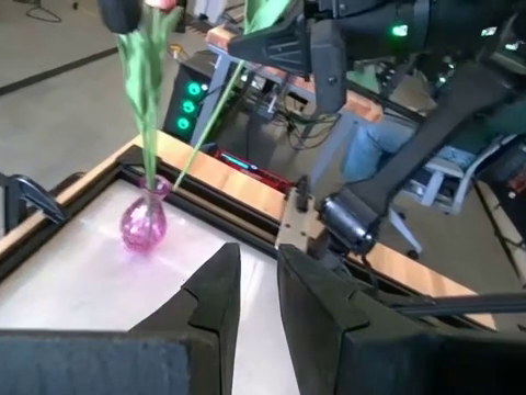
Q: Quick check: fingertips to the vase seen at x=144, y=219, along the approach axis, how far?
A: Approximately 32.5 cm.
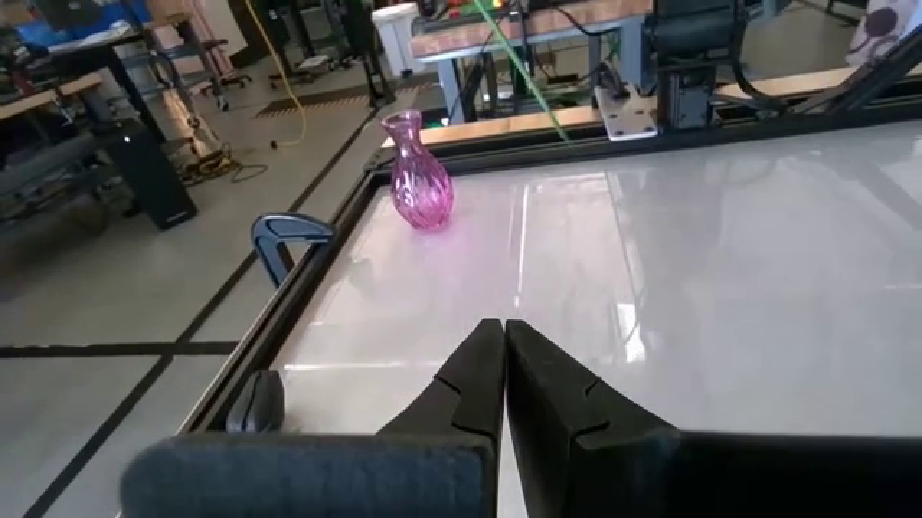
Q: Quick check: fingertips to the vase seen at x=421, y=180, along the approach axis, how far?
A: Approximately 34.8 cm.
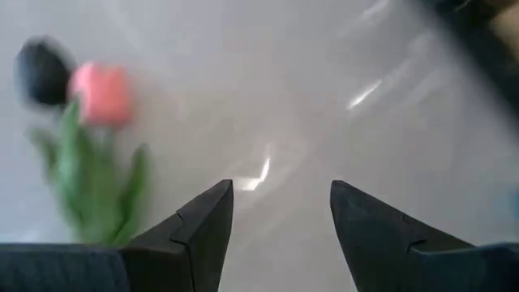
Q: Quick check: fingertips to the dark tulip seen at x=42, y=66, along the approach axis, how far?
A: Approximately 8.9 cm.
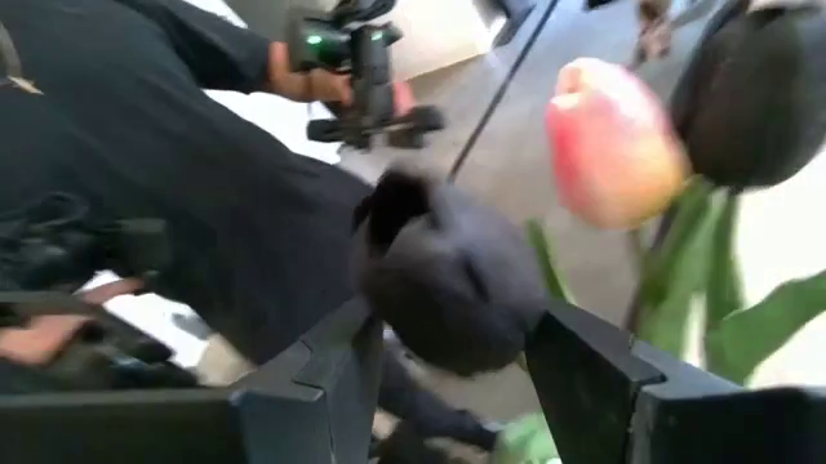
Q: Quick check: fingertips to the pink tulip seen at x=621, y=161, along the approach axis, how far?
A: Approximately 2.3 cm.
